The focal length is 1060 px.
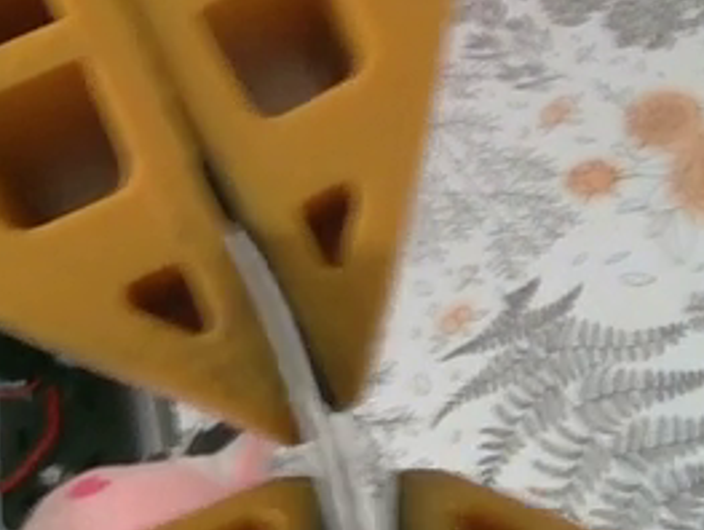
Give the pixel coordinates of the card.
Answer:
(333, 440)

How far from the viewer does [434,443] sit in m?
0.405

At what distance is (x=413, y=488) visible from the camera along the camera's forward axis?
0.089 m

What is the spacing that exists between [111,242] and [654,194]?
1.203 feet

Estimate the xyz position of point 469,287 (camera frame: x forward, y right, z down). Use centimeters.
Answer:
(43.8, 4.8, 0.9)

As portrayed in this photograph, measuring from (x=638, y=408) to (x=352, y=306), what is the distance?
1.009ft

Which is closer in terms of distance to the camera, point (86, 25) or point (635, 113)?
point (86, 25)

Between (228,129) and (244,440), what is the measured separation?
0.309 meters

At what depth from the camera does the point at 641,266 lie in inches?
15.78

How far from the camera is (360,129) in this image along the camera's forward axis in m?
0.080

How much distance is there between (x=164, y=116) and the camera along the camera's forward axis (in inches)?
3.02

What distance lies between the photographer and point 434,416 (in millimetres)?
411

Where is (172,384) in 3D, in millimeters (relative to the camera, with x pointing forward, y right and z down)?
(81, -14, 9)

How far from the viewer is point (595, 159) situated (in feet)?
1.447

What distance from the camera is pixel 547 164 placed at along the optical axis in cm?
45.3

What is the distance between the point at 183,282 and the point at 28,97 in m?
0.018

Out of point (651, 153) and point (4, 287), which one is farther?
point (651, 153)
